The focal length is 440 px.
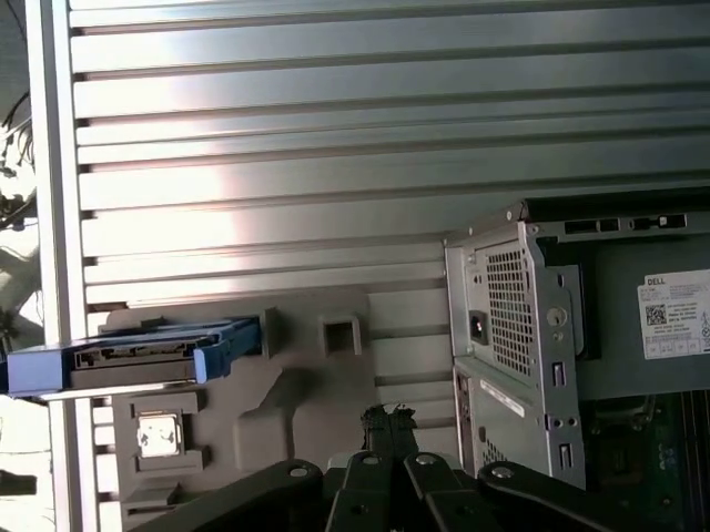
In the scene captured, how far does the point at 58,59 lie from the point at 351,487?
434 mm

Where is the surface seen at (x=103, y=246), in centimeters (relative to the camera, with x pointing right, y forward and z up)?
(-21.2, 36.9, 2.1)

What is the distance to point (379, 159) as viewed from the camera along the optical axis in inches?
14.82

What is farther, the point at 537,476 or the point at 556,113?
the point at 556,113

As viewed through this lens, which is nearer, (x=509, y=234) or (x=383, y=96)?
(x=509, y=234)

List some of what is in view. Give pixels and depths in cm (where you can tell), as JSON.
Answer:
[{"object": "disk", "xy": [134, 357], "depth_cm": 21.5}, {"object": "case wall", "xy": [506, 321], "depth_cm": 28.4}, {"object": "grey holder block", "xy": [298, 377]}]

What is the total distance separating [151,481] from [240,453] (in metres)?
0.183

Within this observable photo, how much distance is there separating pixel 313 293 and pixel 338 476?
0.846ft

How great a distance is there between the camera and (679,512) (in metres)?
0.359

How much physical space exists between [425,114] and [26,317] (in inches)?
49.24

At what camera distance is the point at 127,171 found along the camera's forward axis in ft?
1.214

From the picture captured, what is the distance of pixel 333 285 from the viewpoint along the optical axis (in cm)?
37.3

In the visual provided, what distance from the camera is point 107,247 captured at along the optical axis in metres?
0.369

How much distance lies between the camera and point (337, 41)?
1.240 feet

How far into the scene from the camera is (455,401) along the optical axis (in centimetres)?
37.2

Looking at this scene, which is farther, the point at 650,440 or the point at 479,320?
the point at 650,440

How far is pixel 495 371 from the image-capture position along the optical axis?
0.978 ft

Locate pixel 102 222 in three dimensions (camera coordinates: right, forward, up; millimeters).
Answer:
(-213, 368, 42)
